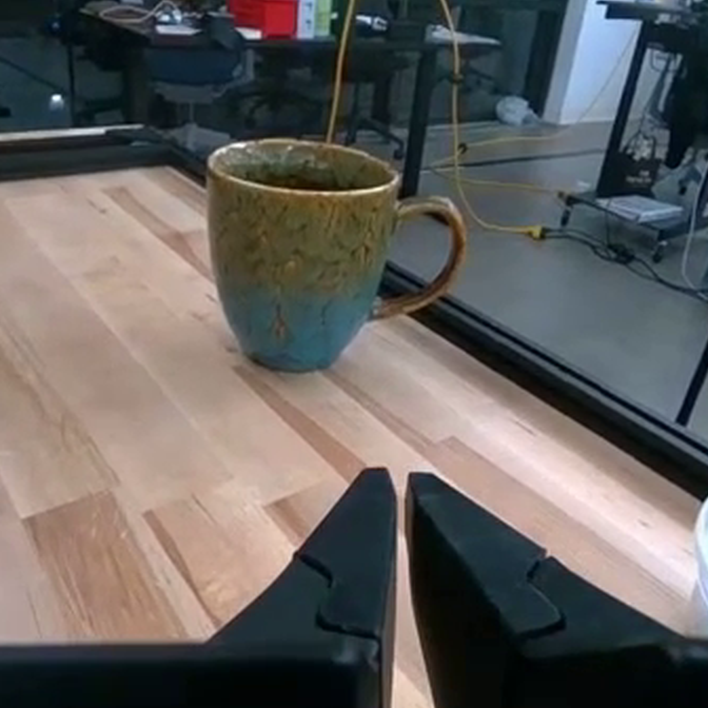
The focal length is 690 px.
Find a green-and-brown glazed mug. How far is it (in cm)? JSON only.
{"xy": [310, 211], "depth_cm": 33.3}
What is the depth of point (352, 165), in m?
0.402
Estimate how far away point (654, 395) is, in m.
2.099
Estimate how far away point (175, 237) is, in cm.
56.4
